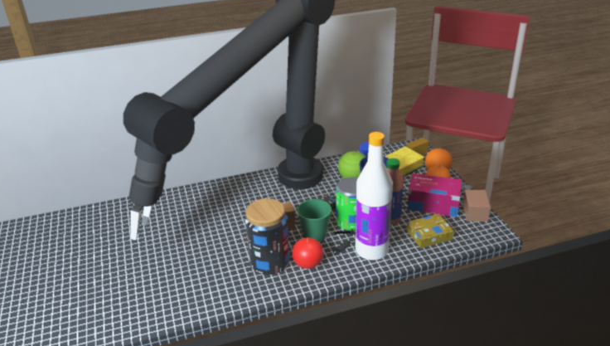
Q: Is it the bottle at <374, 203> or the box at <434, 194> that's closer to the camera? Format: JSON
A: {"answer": "bottle"}
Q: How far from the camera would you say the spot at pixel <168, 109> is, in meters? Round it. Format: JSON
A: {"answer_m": 1.1}
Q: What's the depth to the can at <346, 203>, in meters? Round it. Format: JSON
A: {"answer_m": 1.3}
